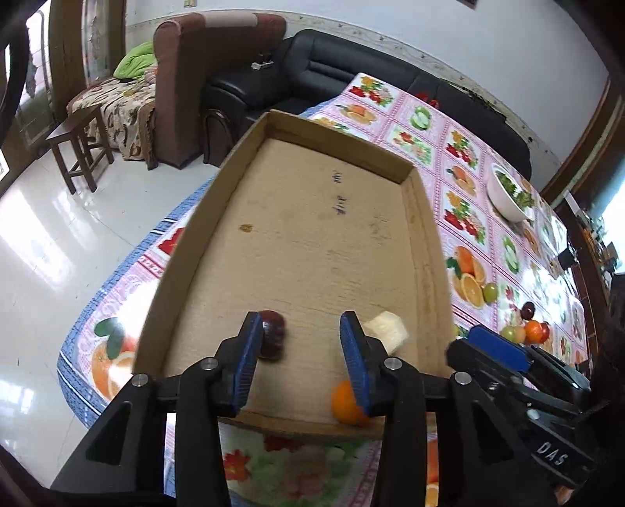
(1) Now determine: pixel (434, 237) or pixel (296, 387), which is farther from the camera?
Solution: pixel (434, 237)
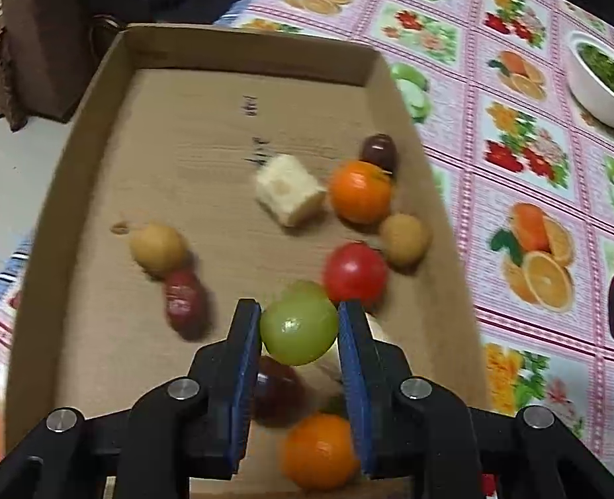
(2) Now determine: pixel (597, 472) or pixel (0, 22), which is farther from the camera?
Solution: pixel (0, 22)
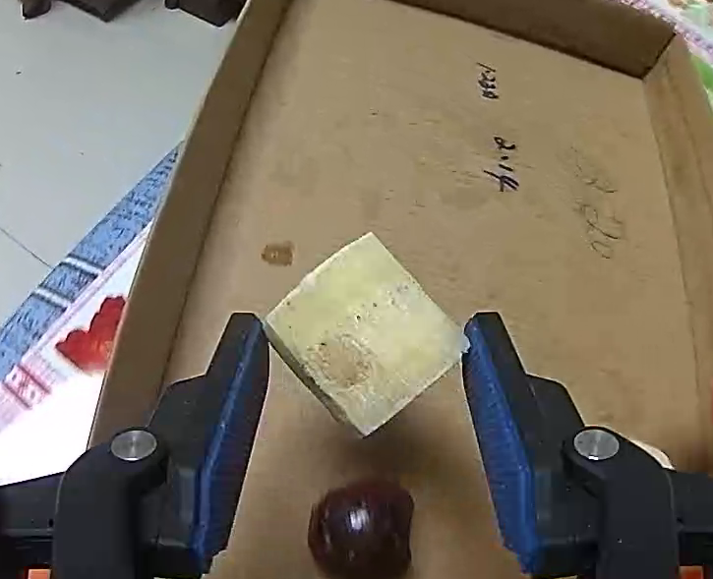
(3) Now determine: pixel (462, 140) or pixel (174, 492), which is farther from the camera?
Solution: pixel (462, 140)
